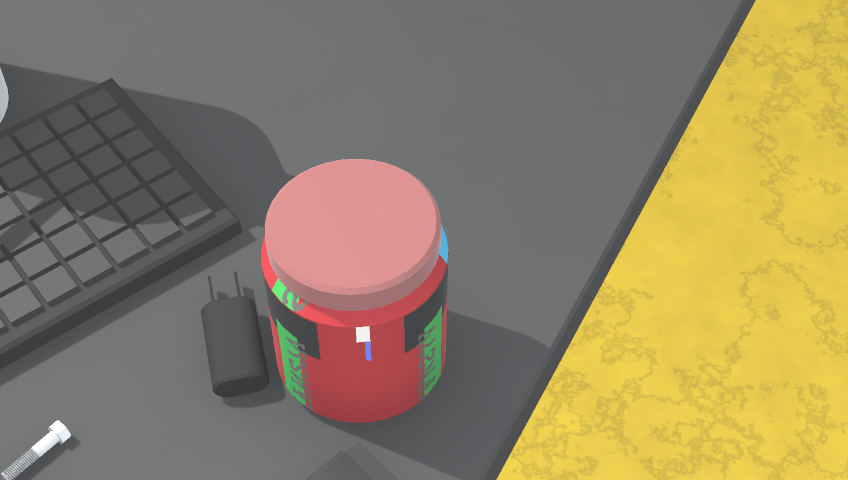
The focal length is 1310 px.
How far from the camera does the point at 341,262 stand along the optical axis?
1.736ft

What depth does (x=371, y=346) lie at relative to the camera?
0.545 m

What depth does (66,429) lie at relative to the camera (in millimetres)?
587

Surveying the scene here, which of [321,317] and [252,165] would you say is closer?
[321,317]

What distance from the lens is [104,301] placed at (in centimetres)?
63.1

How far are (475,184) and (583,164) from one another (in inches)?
2.35

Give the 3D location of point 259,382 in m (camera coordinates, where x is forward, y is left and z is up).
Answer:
(0.602, 0.076, -0.066)

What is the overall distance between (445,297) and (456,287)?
7.7 centimetres

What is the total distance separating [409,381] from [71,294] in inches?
6.83

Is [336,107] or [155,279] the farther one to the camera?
[336,107]

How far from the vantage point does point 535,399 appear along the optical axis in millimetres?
628

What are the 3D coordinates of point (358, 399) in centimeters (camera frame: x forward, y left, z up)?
(57.6, 2.9, -7.0)

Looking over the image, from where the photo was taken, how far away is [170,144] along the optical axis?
69.0cm

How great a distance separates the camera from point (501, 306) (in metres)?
0.640

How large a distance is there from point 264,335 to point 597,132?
0.715 feet

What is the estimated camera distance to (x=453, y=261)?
0.657 metres

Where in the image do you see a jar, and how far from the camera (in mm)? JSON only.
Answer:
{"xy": [356, 289], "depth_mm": 521}

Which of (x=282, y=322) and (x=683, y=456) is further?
(x=683, y=456)
